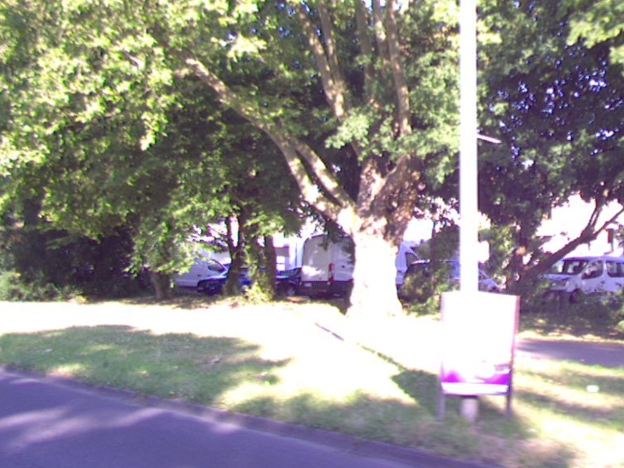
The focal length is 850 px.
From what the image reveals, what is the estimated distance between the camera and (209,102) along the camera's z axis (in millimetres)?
27607

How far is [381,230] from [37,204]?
21.2 metres

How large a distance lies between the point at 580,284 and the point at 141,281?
27.4 m

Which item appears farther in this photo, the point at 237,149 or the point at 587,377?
the point at 237,149

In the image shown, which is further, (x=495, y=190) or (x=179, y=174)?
(x=179, y=174)

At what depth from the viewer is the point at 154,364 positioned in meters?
11.6

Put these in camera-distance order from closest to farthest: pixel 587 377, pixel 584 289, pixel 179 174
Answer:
pixel 587 377 < pixel 584 289 < pixel 179 174

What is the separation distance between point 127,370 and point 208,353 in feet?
4.52

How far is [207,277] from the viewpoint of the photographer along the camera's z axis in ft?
135

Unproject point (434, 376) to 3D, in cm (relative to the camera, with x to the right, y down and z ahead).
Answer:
(138, 157, 957)

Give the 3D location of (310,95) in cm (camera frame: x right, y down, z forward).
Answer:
(5, -477, 3099)

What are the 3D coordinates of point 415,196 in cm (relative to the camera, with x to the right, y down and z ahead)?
(278, -97, 2284)

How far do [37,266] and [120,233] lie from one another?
3.60m

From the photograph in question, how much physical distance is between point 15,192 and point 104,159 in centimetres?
433

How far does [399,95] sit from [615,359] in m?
11.5

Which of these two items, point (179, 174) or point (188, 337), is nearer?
point (188, 337)

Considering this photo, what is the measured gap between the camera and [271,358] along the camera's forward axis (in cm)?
1166

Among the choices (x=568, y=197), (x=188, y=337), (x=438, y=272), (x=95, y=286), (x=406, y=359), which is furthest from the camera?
(x=95, y=286)

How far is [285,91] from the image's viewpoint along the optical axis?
93.5 ft

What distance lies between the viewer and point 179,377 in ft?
34.5

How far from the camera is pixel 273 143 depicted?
27.3 metres

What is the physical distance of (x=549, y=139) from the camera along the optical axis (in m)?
23.8

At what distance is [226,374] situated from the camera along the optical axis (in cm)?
1022
